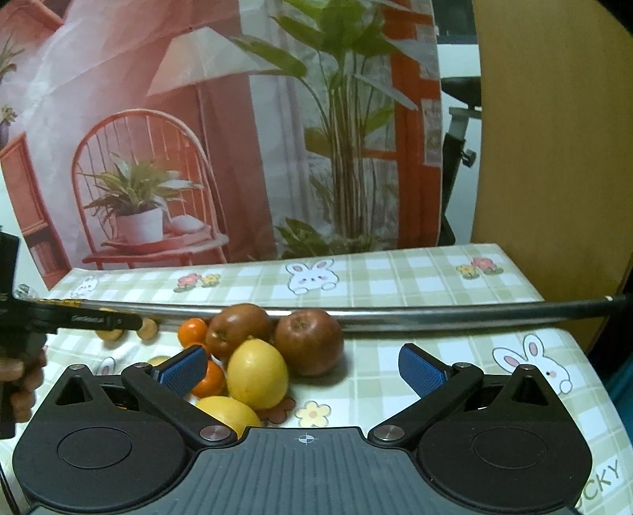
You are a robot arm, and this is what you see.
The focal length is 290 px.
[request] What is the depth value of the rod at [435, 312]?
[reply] 29.6 centimeters
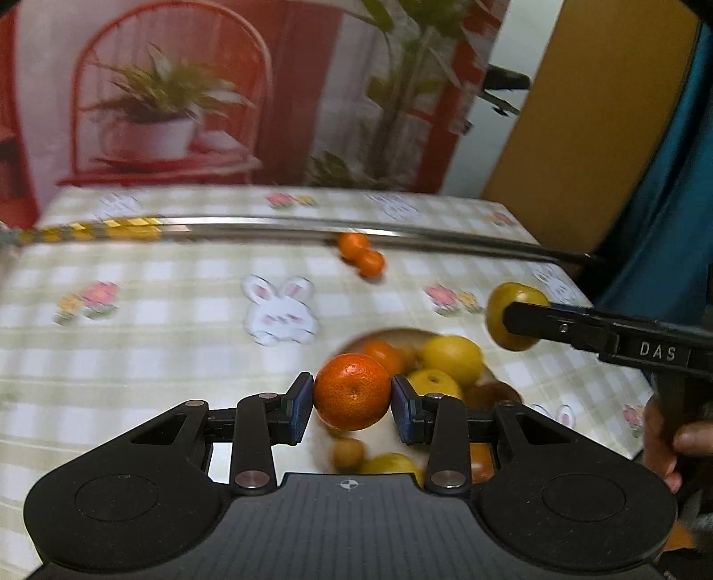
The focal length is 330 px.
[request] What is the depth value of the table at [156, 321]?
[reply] 28.4 centimeters
